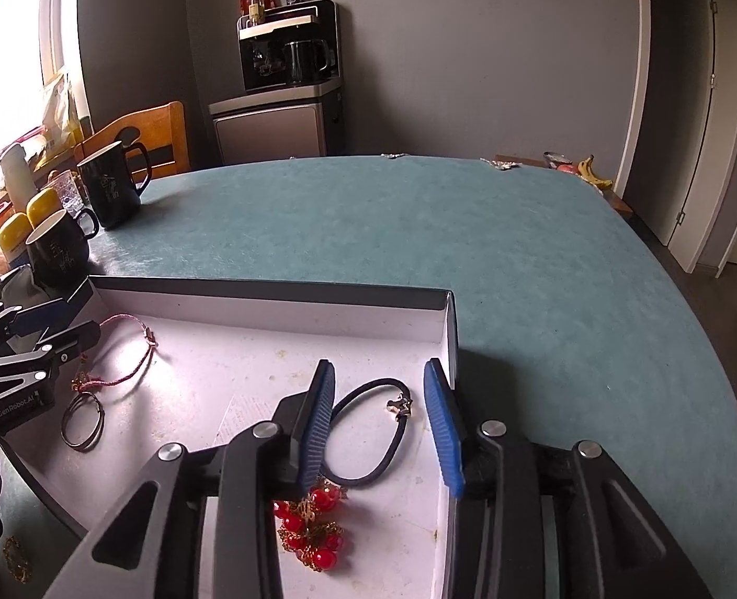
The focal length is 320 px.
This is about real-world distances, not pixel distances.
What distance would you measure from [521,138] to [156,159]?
130.5 cm

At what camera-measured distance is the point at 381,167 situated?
411mm

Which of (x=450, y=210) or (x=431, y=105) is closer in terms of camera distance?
(x=450, y=210)

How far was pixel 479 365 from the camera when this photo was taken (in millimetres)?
178

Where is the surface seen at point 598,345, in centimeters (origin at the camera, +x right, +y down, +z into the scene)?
(15.6, 3.2, 17.7)

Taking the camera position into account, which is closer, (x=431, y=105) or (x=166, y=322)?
(x=166, y=322)

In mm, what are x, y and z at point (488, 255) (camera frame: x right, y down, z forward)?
(100, -36, 255)

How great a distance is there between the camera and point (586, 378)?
16.1 centimetres

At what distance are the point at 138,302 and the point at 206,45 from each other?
57.18 inches

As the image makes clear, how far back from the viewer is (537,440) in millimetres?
139

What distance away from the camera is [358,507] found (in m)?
0.122

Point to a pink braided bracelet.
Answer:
[134,362]

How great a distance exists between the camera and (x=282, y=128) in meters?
0.899

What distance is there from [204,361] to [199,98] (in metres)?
1.534

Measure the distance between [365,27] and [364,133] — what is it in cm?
46.5

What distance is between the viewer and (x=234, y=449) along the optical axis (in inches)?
2.65

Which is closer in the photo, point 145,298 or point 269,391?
point 269,391

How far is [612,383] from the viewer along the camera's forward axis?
15.5 centimetres

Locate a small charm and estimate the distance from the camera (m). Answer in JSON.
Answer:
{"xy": [399, 407], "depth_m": 0.157}
